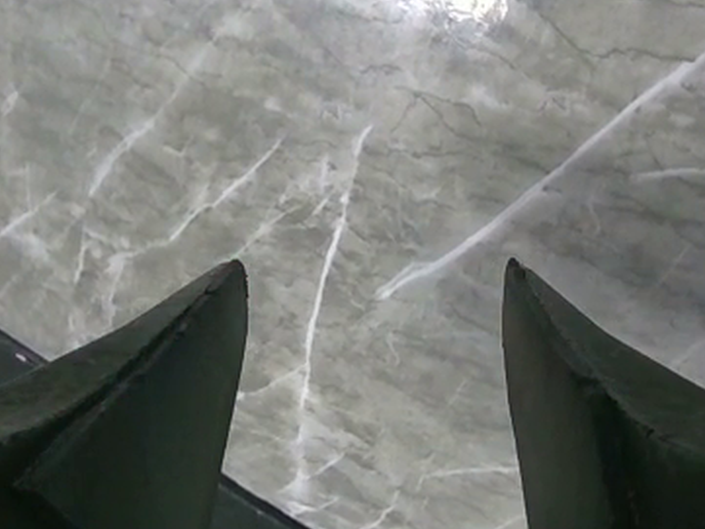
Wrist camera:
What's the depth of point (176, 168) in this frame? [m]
It's roughly 0.220 m from the lens.

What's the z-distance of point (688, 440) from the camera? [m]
It's 0.066 m away.

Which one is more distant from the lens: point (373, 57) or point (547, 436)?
The farther one is point (373, 57).

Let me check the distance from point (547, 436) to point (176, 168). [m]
I'd say 0.149 m.

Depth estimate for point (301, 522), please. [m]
It's roughly 0.273 m from the lens.

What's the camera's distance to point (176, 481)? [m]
Somewhere near 0.109 m.

